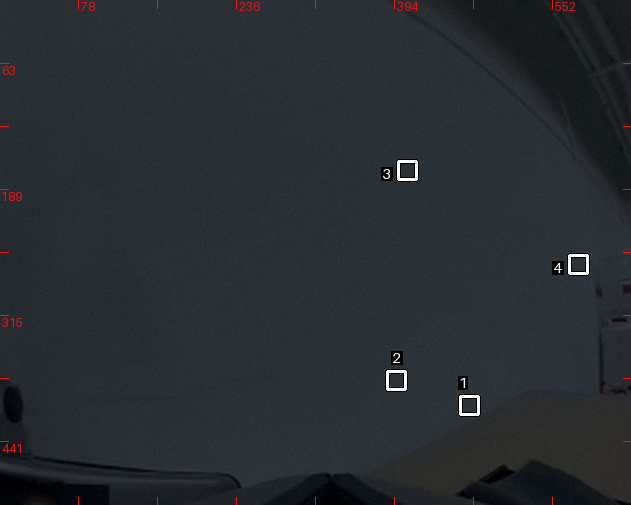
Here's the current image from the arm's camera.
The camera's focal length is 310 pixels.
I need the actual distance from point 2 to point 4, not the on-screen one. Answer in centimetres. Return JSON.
{"result_cm": 150.2}
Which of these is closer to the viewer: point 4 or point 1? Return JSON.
{"result": "point 1"}
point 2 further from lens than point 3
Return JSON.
{"result": false}
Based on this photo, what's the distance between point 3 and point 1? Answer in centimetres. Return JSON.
{"result_cm": 62.6}
